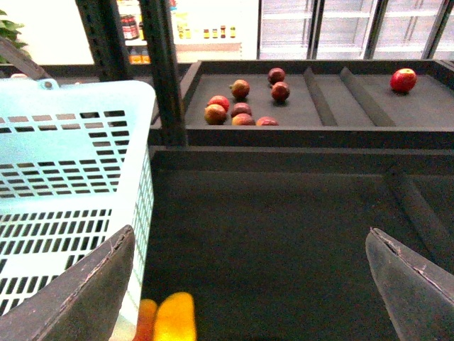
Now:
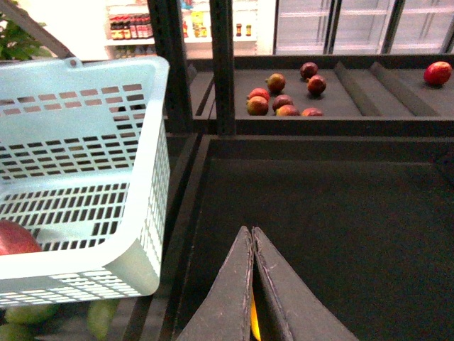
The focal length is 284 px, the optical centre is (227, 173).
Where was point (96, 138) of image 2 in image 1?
[74, 163]
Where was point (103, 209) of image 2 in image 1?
[79, 239]
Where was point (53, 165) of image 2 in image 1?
[26, 188]
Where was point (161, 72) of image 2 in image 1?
[146, 99]
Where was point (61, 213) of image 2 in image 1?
[32, 242]
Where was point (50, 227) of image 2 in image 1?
[18, 258]
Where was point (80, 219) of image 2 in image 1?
[53, 249]
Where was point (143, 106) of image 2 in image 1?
[126, 133]
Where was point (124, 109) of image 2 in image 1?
[105, 134]
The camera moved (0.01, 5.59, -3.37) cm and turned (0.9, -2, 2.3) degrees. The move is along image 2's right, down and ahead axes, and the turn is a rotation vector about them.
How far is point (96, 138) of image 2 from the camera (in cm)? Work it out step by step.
In image 1: (74, 163)
Lens distortion: small
Without the rotation = (74, 163) rotated by (-0.9, 2, -2.3) degrees = (86, 173)
Disparity in y = 173 - 138 = 35 px
Pixels from centre = 173 - 173 = 0 px
Depth = (focal length × move down - pixels from centre × move ahead) / disparity = (284 × 5.59 - 0 × (-3.37)) / 35 = (1587.56 - 0) / 35 = 1587.56 / 35 = 45.4 cm
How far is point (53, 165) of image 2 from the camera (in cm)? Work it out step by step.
In image 1: (26, 188)
Lens distortion: small
Without the rotation = (26, 188) rotated by (-0.9, 2, -2.3) degrees = (41, 200)
Disparity in y = 200 - 165 = 35 px
Pixels from centre = 200 - 173 = 27 px
Depth = (focal length × move down - pixels from centre × move ahead) / disparity = (284 × 5.59 - 27 × (-3.37)) / 35 = (1587.56 - (-90.99)) / 35 = 1678.55 / 35 = 48.0 cm
